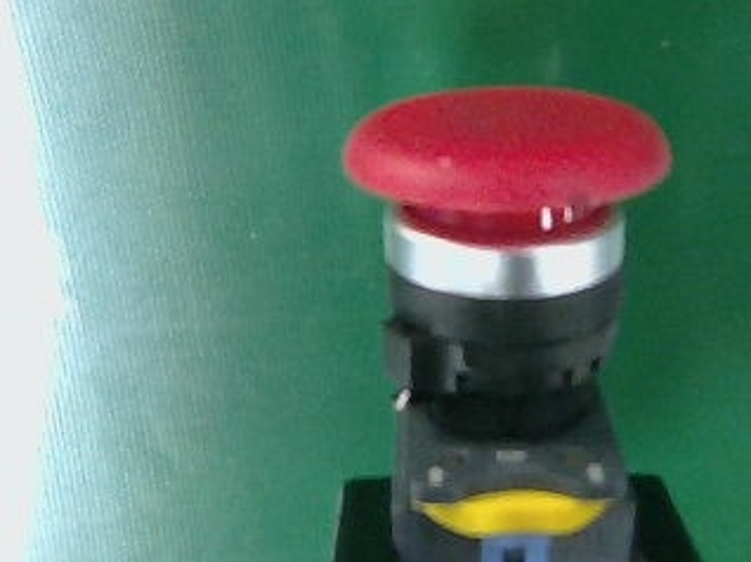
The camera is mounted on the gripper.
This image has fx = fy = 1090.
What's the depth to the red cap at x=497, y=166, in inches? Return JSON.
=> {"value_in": 5.1}
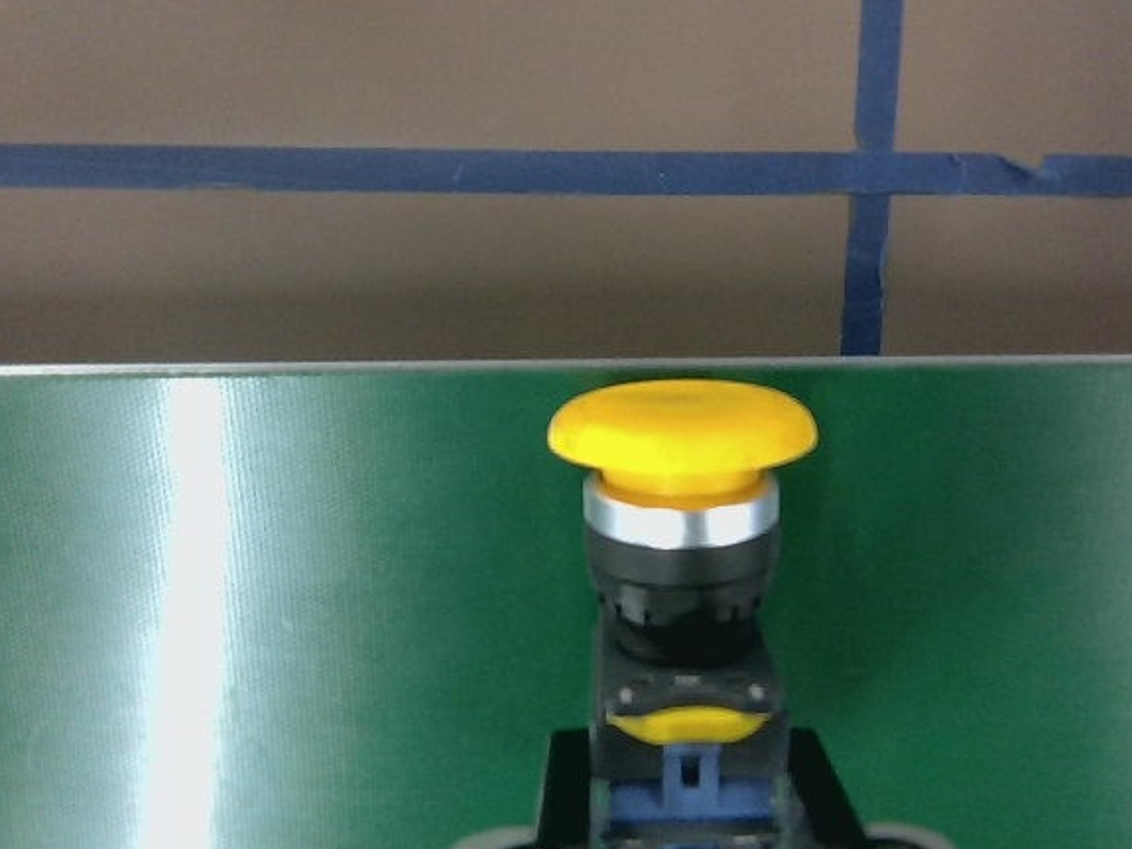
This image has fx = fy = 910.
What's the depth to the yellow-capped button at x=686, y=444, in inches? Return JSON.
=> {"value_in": 5.3}
